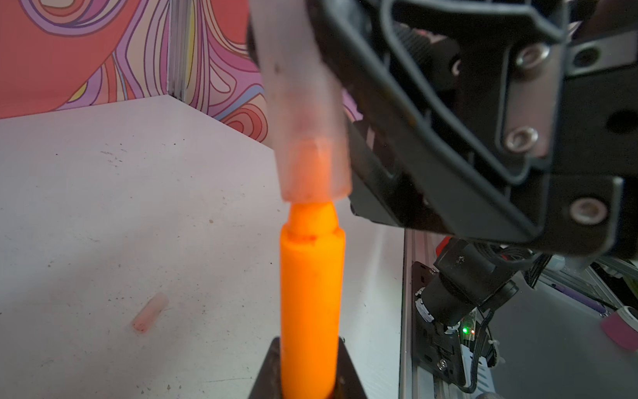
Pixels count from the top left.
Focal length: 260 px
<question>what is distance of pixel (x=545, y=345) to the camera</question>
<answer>Approximately 18.3 inches.</answer>
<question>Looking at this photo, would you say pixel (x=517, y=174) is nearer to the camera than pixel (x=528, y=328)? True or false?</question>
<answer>true</answer>
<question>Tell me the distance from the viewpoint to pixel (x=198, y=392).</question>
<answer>That's 9.0 inches.</answer>
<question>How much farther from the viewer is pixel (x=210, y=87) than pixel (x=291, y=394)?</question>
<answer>I'd say 26.4 inches.</answer>
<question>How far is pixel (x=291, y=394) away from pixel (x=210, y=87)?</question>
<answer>That's roughly 31.9 inches.</answer>
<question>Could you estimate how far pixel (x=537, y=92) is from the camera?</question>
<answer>About 2.9 inches.</answer>
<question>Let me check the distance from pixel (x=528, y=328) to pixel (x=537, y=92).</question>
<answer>About 22.6 inches, straight-line.</answer>
